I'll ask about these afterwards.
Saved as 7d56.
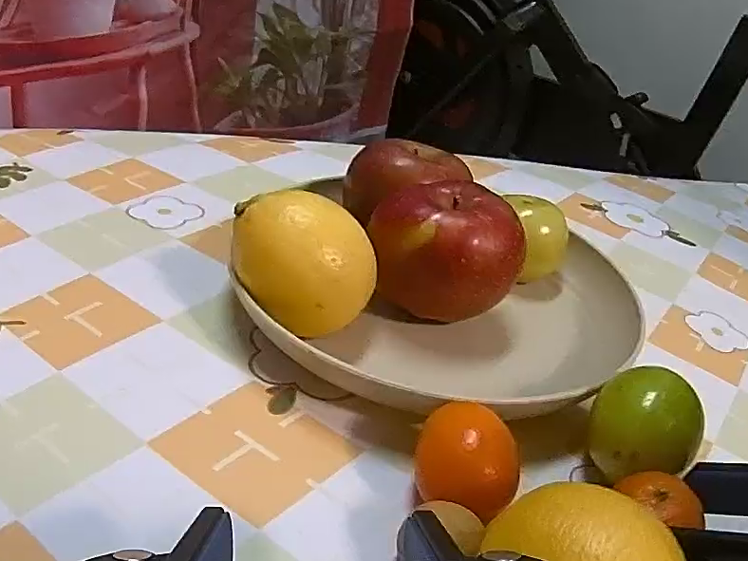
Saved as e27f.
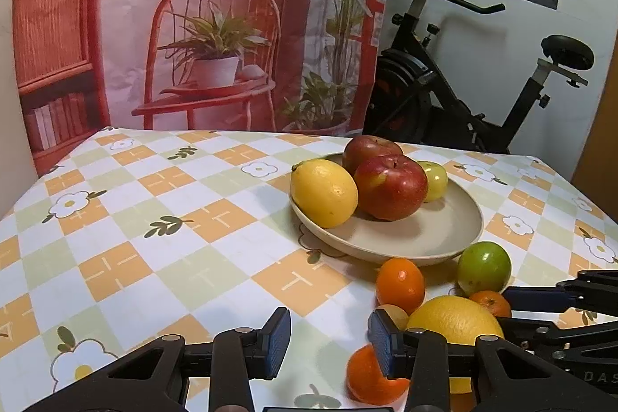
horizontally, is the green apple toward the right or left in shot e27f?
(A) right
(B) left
A
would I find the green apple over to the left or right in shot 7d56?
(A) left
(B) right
B
